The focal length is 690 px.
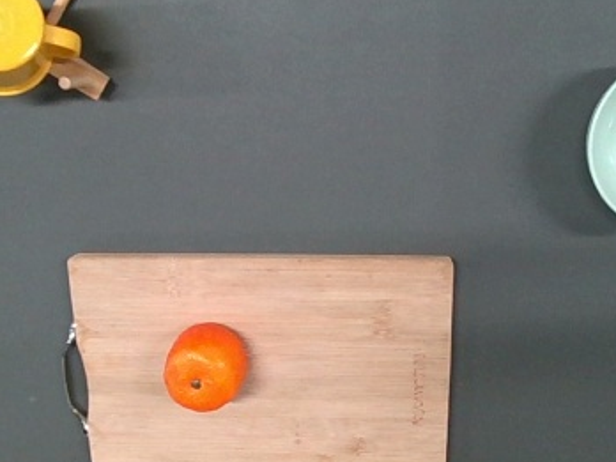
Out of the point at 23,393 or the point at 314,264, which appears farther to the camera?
the point at 23,393

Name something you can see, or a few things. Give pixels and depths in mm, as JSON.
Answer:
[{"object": "orange", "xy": [206, 365], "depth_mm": 553}, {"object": "board", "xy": [303, 408], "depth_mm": 614}]

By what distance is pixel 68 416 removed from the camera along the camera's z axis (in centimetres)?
65.3

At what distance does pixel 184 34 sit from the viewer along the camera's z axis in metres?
0.564

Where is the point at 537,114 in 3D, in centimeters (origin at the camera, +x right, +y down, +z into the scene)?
(18.5, -9.4, 54.8)

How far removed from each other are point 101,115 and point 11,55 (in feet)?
0.379

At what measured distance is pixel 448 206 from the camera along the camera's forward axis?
57.2cm

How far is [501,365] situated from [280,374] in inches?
7.75

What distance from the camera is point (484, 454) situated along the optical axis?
619 millimetres

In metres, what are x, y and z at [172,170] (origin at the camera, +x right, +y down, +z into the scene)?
(-0.114, -0.050, 0.590)

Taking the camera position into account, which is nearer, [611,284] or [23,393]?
[611,284]

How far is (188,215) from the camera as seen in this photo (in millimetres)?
597

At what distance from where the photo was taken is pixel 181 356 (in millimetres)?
557

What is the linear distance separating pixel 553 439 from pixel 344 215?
28.2 centimetres

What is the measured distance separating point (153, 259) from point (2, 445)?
25.4cm

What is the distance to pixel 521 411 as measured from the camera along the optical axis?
1.989ft

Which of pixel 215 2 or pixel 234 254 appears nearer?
pixel 215 2

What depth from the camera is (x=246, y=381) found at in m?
0.613
